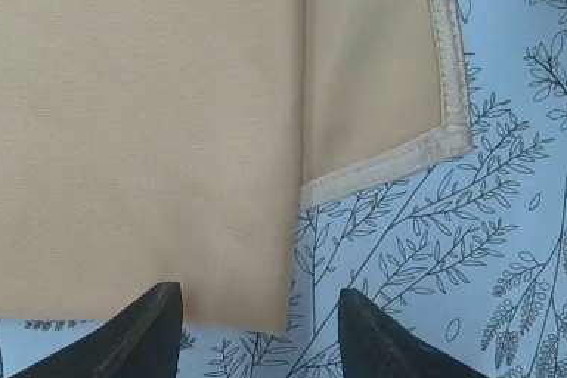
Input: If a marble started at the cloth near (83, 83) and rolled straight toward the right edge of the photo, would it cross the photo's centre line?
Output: yes
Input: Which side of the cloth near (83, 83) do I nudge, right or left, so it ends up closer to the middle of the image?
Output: left
